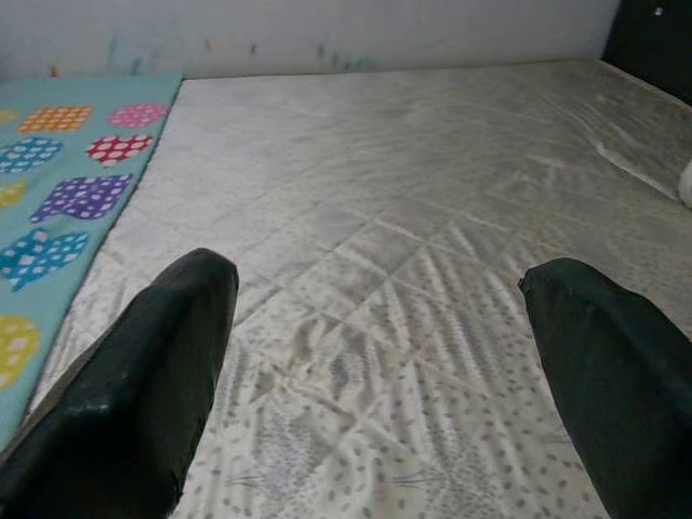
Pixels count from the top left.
Input: Say whether the surface at (559, 289) is located less than 70 millimetres from the camera that shot this. Answer yes or no.
Output: No.
Input: How far away from the viewer does the surface at (543, 473) sit (mm)? A rough figure will do. Write numbers in words.
Output: Three hundred ninety-seven millimetres.
Input: Estimate how far from the lens the surface at (601, 195) is. (Unit: mm) A rough figure will do. Write numbers in words.
Output: Seven hundred sixty-two millimetres.
Input: Find the distance between the surface at (454, 263) and the camera. (Unit: mm) A rough figure will do. Write numbers in words.
Output: Six hundred seventeen millimetres.
Input: What depth does the camera see the surface at (235, 442) at (mm)? A rough figure will do. Write numbers in words.
Output: Four hundred twenty-two millimetres.
Input: Depth reading at the surface at (368, 429) (mm)? A rough figure will do. Write numbers in words.
Output: Four hundred thirty millimetres.
Input: Is the surface at (228, 323) less than 200 millimetres away from where the picture was taken? Answer yes or no.
Output: Yes.
